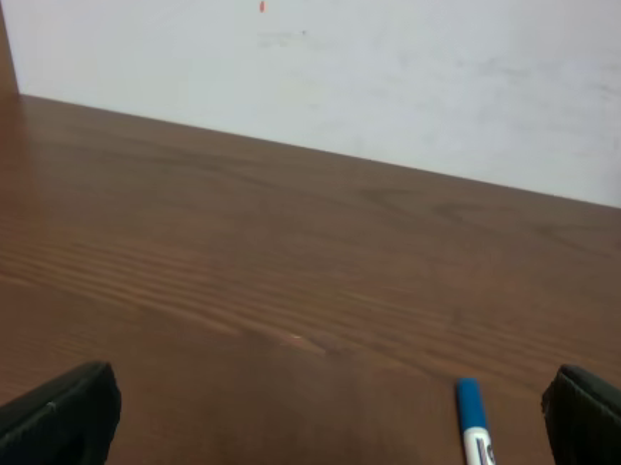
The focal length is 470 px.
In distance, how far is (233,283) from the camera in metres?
0.381

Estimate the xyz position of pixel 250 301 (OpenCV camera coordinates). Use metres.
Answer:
(-0.046, 0.054, 0.364)

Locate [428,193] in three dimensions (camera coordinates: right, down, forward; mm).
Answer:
(146, -48, 563)

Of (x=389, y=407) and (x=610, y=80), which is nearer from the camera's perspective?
(x=389, y=407)

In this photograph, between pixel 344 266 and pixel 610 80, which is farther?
pixel 610 80

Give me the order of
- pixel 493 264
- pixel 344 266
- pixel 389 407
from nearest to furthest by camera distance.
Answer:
pixel 389 407
pixel 344 266
pixel 493 264

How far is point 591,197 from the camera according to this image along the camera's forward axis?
0.588 m

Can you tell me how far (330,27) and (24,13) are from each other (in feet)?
1.375

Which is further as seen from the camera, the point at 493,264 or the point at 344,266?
the point at 493,264

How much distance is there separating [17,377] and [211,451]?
129 mm

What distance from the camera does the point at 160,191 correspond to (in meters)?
0.498

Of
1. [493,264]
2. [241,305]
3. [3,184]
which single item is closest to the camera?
[241,305]

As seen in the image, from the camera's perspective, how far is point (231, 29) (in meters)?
0.581

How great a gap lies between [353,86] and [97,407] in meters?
0.546

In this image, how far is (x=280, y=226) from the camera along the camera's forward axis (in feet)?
1.522

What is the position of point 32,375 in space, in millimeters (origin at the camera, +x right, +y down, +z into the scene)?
(-168, 87, 287)

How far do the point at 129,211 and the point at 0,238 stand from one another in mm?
107

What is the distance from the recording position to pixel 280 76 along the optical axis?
1.957ft

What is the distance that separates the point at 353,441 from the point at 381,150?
424 millimetres

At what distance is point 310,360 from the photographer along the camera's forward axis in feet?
1.048

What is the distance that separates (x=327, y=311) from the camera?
0.362m

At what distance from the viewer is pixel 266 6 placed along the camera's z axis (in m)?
0.558

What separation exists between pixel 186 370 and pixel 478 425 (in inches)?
7.21
